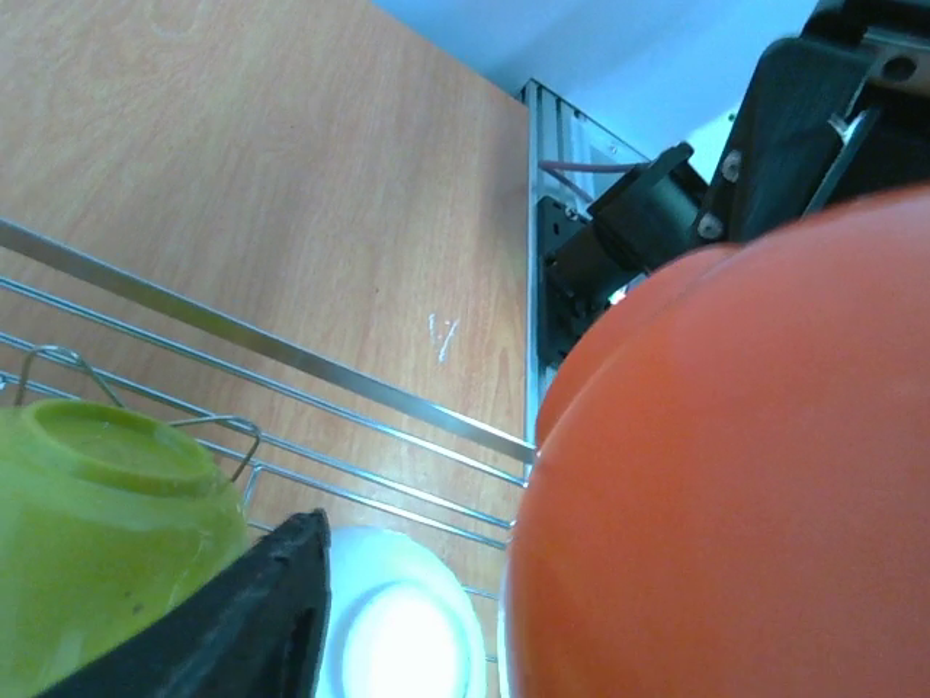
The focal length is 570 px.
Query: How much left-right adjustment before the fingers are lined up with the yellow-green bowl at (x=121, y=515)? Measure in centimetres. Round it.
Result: left 9 cm
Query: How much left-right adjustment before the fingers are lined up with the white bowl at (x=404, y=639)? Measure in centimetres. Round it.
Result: left 2 cm
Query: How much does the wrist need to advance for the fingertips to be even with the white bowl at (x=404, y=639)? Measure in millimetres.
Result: 65 mm
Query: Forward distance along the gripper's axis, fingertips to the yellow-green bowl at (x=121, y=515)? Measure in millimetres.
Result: 44 mm
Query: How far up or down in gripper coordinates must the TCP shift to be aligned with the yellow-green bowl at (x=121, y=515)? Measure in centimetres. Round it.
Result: down 4 cm
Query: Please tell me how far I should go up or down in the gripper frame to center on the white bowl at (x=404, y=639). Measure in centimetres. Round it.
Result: down 11 cm
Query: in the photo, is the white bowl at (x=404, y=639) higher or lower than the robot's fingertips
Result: lower
